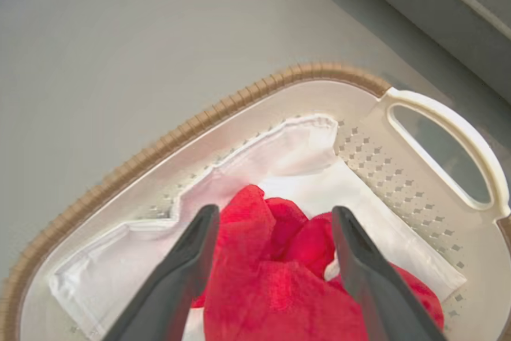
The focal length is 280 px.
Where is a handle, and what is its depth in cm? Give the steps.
Position in the image: (404, 99)
Endpoints: (395, 88), (509, 206)
Apparent span = sqrt((509 - 395)^2 + (206 - 88)^2) = 164 px
Actual span ≈ 10.8 cm
Distance from the camera = focal length * actual span / apparent span = 280 * 10.8 / 164 = 18.4 cm
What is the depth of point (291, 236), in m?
0.246
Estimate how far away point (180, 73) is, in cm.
35.7
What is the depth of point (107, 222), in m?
0.179
